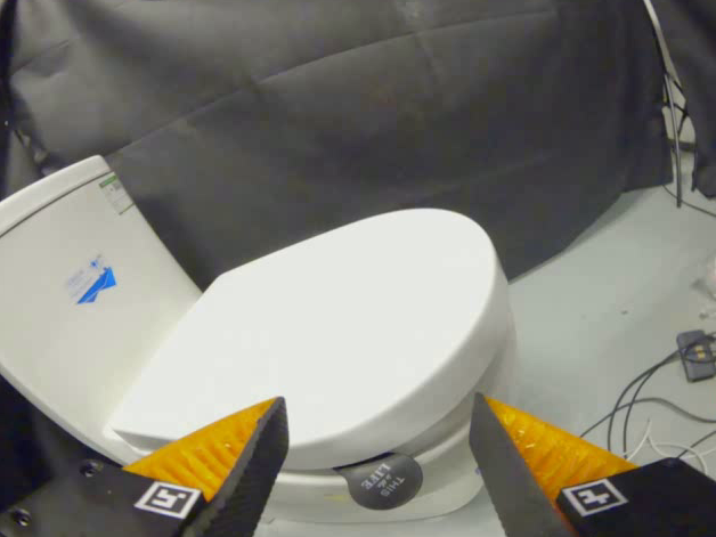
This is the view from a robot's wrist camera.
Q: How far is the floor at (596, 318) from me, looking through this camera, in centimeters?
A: 64.5
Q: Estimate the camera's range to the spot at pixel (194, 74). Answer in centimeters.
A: 56.4
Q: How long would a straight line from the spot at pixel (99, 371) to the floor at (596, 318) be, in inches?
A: 33.8
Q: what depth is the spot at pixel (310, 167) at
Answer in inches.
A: 26.8
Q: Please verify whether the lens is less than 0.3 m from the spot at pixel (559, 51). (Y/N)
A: N.
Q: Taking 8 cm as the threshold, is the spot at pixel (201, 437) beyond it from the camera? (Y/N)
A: Y.
